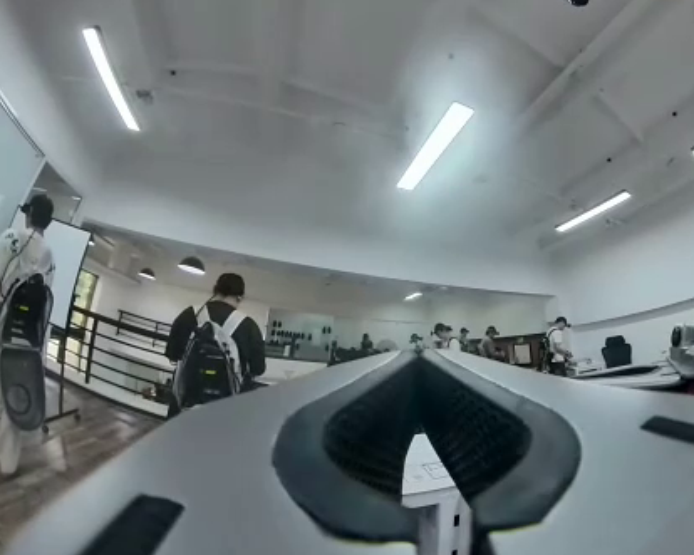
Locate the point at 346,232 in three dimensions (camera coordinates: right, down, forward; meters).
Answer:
(-0.024, -0.641, 3.642)

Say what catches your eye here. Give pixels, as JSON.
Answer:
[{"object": "microwave", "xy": [438, 512]}]

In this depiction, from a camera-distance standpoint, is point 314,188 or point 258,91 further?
point 314,188

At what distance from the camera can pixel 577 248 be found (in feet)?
12.21

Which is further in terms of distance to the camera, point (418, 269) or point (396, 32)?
point (418, 269)

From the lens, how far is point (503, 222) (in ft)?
13.14

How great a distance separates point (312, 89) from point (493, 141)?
2.32m

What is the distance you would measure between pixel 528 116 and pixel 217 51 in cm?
356.9

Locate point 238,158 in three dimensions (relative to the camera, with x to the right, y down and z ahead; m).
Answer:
(-1.691, -1.688, 3.560)

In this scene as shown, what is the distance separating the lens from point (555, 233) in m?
3.96

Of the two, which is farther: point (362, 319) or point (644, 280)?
point (362, 319)

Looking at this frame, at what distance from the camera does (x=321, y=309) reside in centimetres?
578.1

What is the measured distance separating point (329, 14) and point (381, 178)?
2.34 m

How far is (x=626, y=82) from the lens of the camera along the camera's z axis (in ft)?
3.44

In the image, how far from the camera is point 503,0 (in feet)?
3.38

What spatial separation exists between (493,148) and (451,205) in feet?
4.55

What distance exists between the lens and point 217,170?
347.1cm

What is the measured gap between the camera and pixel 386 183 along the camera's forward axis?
3767mm
